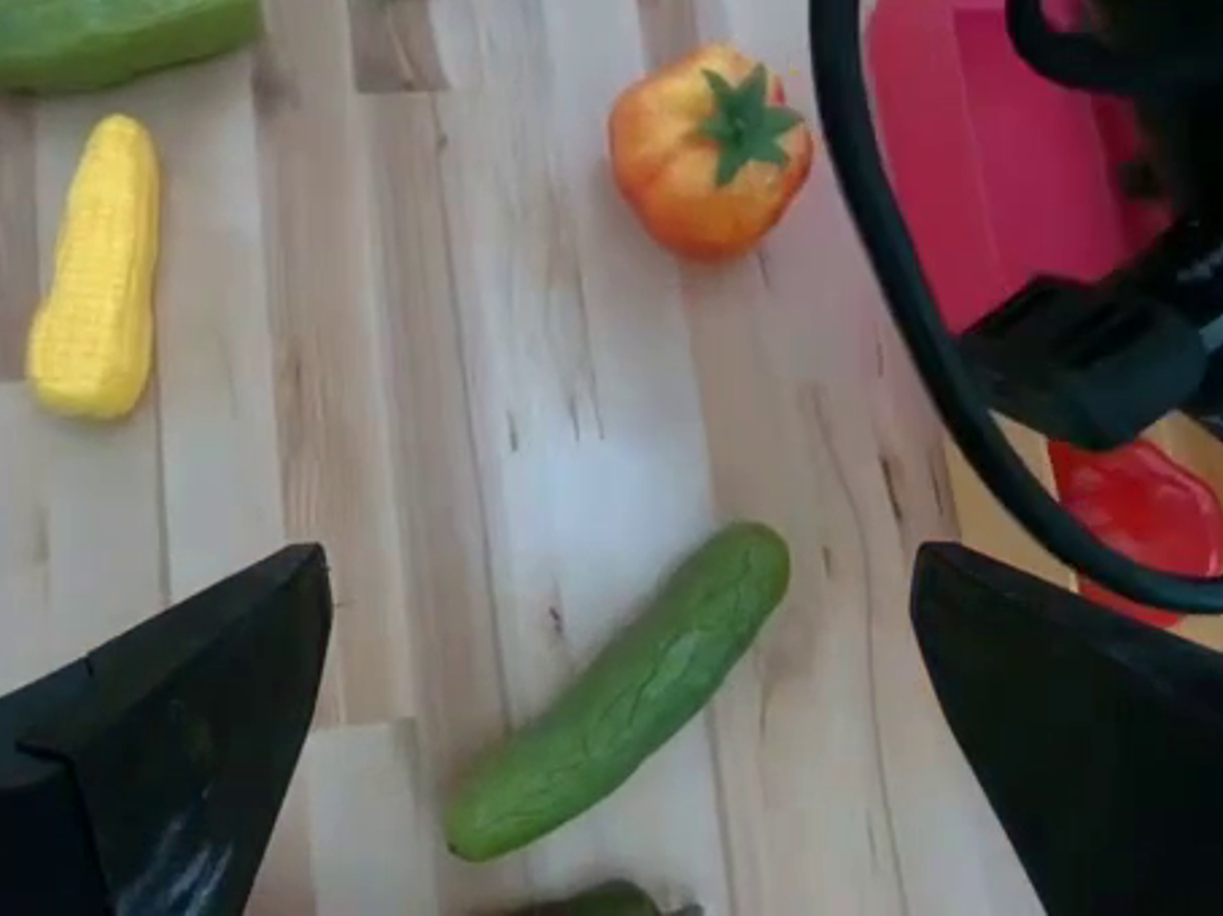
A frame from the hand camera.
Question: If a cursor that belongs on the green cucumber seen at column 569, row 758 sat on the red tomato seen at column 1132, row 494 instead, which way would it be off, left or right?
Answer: right

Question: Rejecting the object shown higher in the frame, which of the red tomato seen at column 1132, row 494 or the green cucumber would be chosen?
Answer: the green cucumber

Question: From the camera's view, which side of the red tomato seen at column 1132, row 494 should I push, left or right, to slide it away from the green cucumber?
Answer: left

